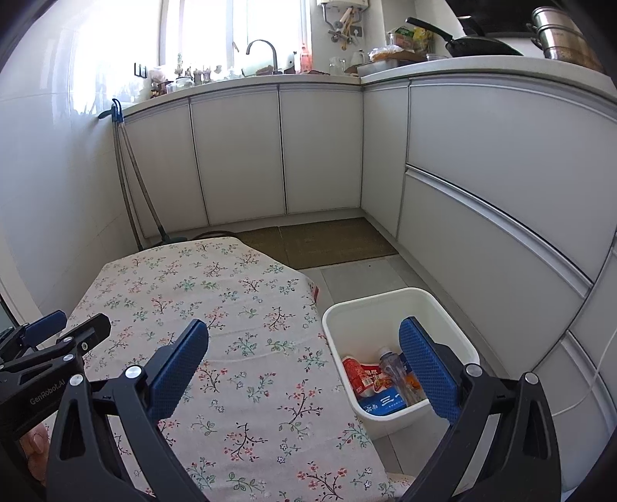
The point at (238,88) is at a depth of 82.0 cm.
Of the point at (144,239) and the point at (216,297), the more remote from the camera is the point at (144,239).
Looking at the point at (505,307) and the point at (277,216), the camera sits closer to the point at (505,307).
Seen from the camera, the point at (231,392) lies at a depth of 27.6 cm.
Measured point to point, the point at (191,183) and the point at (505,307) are 126.4 cm apart.
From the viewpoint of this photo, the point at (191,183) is 100.0 cm away.
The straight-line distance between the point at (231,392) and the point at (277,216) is 99.9 cm.
